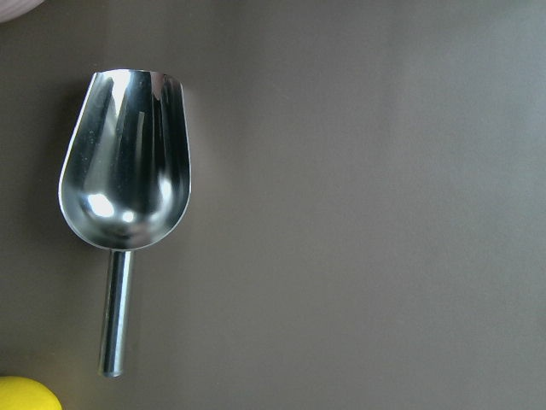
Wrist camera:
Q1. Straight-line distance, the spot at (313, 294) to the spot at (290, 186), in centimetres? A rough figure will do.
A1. 10 cm

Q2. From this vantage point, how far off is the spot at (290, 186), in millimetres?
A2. 350 mm

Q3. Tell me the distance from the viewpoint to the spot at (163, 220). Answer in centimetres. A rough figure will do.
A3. 31 cm

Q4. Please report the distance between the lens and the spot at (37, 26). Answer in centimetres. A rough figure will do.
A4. 32 cm

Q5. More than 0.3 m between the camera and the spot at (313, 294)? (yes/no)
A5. Yes

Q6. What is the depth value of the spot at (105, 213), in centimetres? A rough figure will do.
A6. 31 cm

